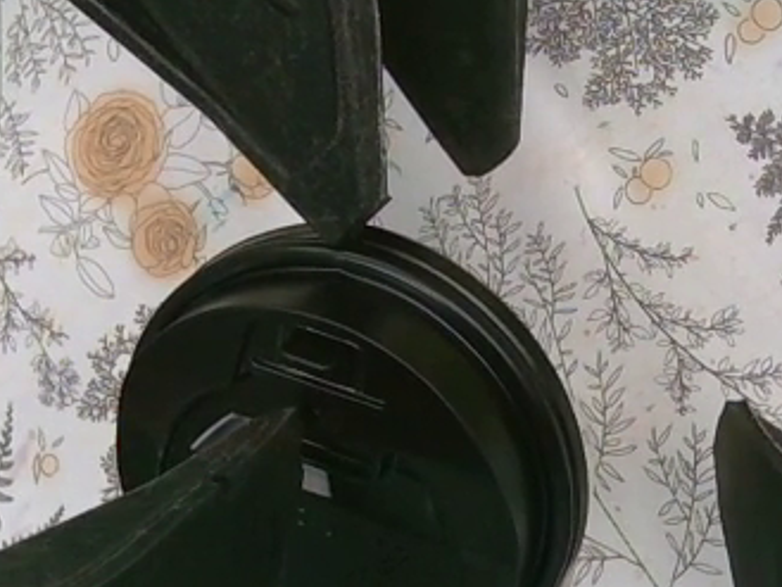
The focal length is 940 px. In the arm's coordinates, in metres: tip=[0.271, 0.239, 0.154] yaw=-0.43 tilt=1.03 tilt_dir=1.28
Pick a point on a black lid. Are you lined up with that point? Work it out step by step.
Black lid: at (438, 528)
Where the gripper would land if lowered vertically: (508, 432)
Gap right in the image ≈ -0.012 m
Gap up in the image ≈ -0.015 m
Image right, in the arm's axes = (cos(yaw), sin(yaw)) = (cos(-0.43), sin(-0.43)) = (0.909, -0.417)
Image up, in the arm's axes = (-sin(yaw), cos(yaw)) = (0.417, 0.909)
Move = gap right * image right + gap up * image up = -0.012 * (0.909, -0.417) + (-0.015) * (0.417, 0.909) = (-0.017, -0.009) m
Goal = tip + move = (0.271, 0.239) + (-0.017, -0.009) = (0.254, 0.230) m
Distance to move = sqrt((-0.017)^2 + (-0.009)^2) = 0.019 m
Lined up (within 0.02 m)? 0.019 < 0.02, so yes
